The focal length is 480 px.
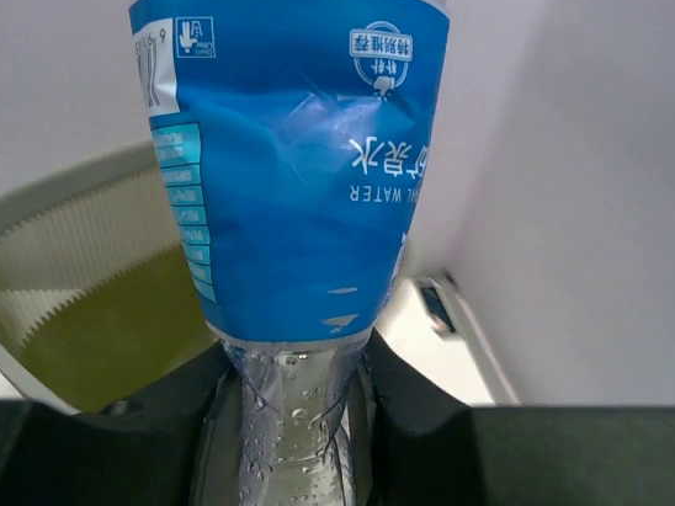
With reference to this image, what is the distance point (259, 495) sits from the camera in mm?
92

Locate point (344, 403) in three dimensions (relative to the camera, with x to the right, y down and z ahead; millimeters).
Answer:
(1, 28, 89)

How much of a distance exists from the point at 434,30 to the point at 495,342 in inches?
25.67

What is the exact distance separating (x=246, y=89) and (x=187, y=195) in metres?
0.018

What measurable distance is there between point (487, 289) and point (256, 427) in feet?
2.132

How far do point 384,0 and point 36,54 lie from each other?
1.816ft

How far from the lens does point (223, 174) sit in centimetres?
7.0

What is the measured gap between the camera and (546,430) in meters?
0.033

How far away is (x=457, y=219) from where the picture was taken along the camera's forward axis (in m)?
0.760

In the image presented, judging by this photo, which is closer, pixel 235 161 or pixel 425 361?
pixel 235 161

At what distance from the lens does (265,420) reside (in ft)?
0.282

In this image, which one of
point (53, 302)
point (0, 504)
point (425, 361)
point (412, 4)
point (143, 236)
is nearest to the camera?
point (0, 504)

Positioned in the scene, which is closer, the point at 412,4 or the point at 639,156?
the point at 412,4

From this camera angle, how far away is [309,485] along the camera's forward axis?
0.090 metres

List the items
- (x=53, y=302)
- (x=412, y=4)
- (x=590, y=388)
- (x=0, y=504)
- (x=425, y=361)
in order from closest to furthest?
(x=0, y=504), (x=412, y=4), (x=53, y=302), (x=590, y=388), (x=425, y=361)

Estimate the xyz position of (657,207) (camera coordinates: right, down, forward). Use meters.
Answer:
(0.281, -0.040, 0.427)

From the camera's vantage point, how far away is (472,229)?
2.406 ft

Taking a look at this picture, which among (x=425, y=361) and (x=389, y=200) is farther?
(x=425, y=361)

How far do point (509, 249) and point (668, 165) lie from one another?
0.242m

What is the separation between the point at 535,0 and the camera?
0.563 metres

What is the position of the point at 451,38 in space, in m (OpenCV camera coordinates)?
(0.133, -0.250, 0.571)

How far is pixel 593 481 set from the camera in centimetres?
3.0

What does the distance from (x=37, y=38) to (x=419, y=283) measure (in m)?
0.579
